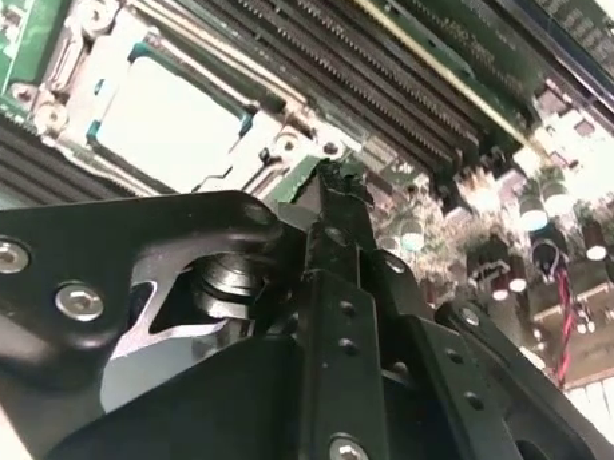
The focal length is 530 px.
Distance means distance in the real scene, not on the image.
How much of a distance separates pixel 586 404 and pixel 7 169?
0.762 feet

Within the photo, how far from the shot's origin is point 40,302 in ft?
0.217

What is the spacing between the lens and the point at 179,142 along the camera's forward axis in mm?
177

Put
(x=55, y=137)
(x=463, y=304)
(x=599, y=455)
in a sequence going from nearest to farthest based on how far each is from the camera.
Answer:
(x=599, y=455) → (x=463, y=304) → (x=55, y=137)

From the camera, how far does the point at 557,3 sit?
0.441ft

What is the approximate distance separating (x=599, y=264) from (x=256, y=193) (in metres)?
0.122

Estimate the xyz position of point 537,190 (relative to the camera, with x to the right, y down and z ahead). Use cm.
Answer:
(7.6, -1.3, 17.5)

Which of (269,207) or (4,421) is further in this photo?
(269,207)

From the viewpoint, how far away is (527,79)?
15.0cm

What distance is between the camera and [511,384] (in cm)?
10.2

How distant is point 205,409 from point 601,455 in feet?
0.215

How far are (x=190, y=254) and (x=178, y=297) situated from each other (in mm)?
15

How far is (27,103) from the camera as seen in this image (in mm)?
185

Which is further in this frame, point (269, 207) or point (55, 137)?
point (55, 137)

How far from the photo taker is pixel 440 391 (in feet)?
0.268

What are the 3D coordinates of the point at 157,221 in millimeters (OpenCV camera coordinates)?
(-26, -2, 92)

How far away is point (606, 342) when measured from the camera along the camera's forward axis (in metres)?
0.187

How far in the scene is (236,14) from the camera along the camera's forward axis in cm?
14.8

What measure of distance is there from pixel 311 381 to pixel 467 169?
0.357 feet

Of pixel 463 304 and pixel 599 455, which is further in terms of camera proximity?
pixel 463 304

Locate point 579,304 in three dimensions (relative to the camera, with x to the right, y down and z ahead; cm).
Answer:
(9.7, 2.6, 19.0)

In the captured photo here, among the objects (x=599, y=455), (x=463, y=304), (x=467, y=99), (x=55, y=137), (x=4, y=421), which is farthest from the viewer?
(x=55, y=137)

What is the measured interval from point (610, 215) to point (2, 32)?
0.209 metres
